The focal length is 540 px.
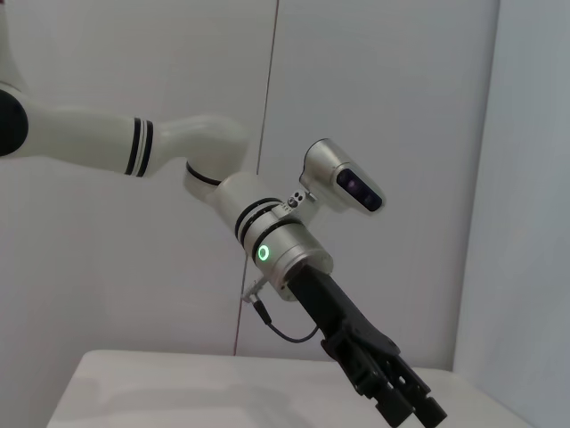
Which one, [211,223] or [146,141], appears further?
[211,223]

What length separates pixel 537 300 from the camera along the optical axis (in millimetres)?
776

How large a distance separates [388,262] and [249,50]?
1.338 feet

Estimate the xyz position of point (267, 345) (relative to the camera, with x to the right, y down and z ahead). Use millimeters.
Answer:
(-38, 213, 883)

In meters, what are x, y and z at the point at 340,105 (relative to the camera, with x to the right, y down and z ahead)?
(0.078, -0.173, 0.849)

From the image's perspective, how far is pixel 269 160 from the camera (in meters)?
0.84

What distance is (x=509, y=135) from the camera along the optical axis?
842 mm

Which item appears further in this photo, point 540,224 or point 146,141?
point 540,224

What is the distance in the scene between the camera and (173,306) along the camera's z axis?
845 millimetres

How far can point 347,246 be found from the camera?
0.89m

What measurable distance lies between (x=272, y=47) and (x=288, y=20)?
0.152 feet

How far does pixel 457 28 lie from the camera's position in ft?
2.83

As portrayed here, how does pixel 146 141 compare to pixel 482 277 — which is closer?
pixel 146 141

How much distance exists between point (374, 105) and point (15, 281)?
60.3cm

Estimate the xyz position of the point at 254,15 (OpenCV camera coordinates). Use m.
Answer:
(-0.054, -0.296, 0.804)

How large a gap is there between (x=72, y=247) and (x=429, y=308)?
58.7 cm

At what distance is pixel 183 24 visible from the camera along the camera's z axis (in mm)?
787

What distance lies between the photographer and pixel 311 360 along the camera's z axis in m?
0.89

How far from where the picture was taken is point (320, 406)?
2.341 feet

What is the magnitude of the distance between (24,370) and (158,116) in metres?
0.43

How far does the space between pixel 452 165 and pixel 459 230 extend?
0.11 m
